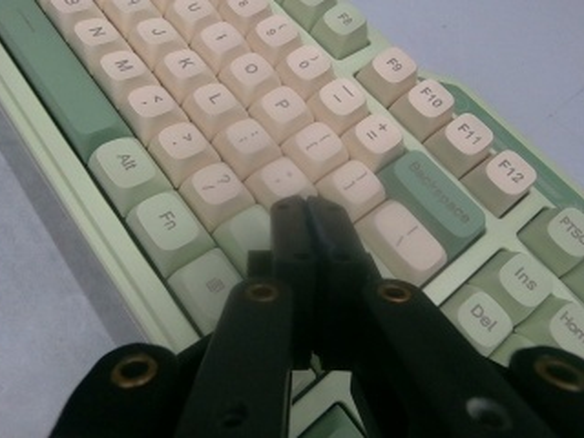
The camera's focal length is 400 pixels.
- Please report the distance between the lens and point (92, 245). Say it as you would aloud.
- eleven centimetres
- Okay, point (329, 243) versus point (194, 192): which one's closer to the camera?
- point (329, 243)
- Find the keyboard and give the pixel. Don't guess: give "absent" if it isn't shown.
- (269, 117)
